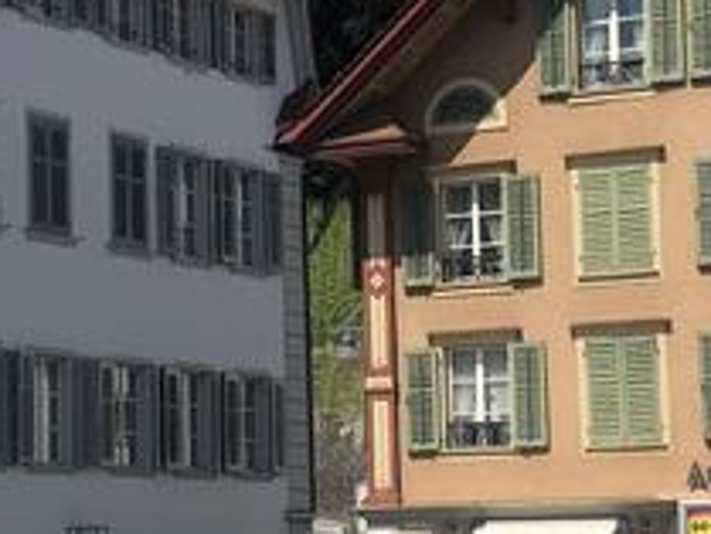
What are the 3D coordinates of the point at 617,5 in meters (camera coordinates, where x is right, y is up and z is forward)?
(3.24, 3.25, 34.57)

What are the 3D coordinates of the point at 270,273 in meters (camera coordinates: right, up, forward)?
(-1.43, -0.11, 46.73)

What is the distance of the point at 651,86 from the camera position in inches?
1346

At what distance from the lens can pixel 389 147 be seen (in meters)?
35.1

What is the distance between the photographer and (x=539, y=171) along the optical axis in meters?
34.6

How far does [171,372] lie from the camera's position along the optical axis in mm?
43405

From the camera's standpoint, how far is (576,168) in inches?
1355

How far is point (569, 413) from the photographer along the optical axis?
112ft

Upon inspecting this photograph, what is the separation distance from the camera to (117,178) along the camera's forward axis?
42.2 m

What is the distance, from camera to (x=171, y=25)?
44.2 m

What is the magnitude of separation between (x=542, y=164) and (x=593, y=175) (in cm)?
68

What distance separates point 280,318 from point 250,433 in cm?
220

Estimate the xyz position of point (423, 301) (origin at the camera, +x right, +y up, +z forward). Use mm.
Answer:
(852, -426, 35056)

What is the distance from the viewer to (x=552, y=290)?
3433 cm

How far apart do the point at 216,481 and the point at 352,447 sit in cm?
1242
